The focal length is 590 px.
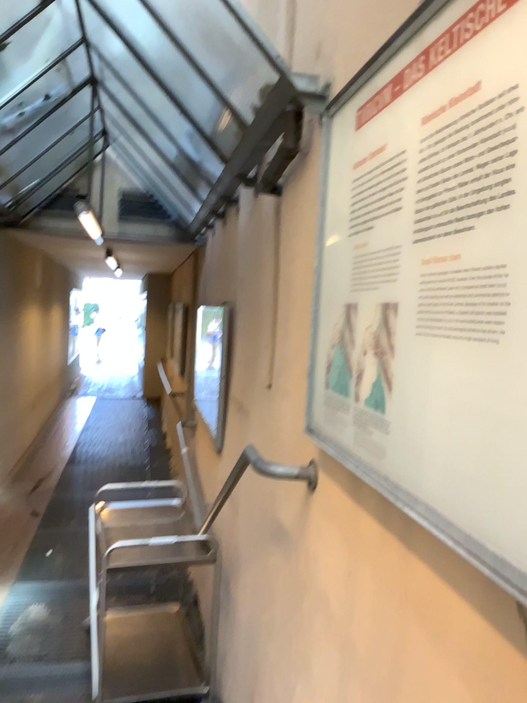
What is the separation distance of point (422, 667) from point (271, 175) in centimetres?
173

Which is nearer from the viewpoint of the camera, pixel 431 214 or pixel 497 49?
pixel 497 49

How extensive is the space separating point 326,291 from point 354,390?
0.32 metres

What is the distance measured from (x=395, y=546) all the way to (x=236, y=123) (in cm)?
180

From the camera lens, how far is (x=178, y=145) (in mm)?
3184

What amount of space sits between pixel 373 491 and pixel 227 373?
7.33ft

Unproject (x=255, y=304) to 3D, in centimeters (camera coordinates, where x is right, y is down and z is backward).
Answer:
(-4, -21, -278)

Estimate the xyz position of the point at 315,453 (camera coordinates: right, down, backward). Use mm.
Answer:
(148, 301, -1703)

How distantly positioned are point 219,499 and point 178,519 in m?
1.10

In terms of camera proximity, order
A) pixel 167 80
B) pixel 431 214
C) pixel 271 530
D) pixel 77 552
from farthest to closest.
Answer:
pixel 77 552
pixel 167 80
pixel 271 530
pixel 431 214

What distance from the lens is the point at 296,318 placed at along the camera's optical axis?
199 centimetres

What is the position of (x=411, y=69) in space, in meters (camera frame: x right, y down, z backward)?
(0.27, -0.52, -1.08)

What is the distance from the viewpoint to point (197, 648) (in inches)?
124

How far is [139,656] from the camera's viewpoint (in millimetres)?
2949

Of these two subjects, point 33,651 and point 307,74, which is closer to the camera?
point 307,74

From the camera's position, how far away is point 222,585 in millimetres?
2951

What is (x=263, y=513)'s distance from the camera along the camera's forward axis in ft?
7.54

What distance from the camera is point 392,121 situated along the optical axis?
1151mm

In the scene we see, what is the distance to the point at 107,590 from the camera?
4008mm

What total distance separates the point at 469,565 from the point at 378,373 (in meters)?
0.40

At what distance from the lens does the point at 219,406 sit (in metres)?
3.55

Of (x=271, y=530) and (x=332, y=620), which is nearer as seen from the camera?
(x=332, y=620)

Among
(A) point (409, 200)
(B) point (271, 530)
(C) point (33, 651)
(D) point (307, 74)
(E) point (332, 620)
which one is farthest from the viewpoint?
(C) point (33, 651)
